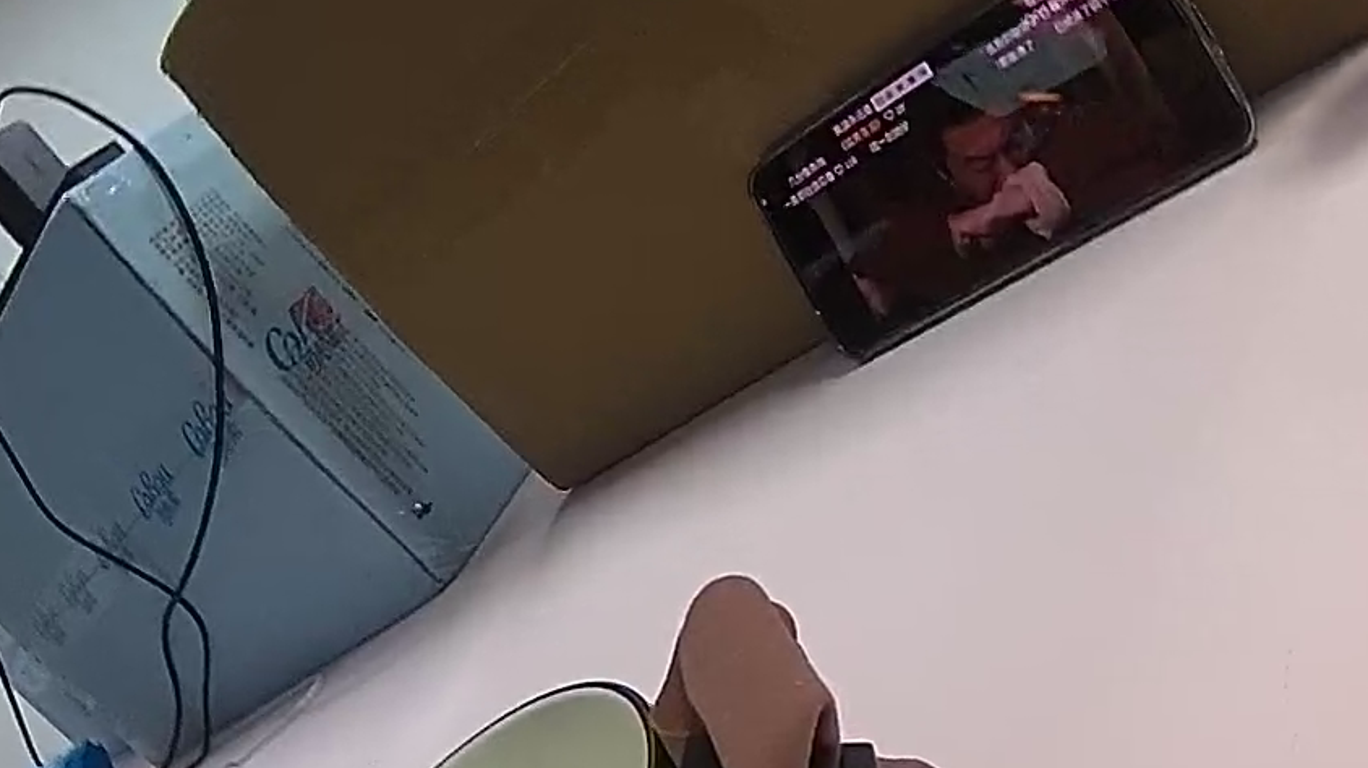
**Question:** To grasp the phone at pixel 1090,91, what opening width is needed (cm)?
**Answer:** About 7.9 cm.

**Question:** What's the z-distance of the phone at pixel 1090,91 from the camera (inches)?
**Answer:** Estimated at 13.7 in.

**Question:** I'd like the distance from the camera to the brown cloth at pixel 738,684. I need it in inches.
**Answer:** It's about 4.8 in away.

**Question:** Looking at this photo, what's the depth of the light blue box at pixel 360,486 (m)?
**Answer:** It's 0.602 m away.

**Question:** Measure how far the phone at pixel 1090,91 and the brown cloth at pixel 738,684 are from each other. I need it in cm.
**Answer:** Around 28.5 cm, point to point.

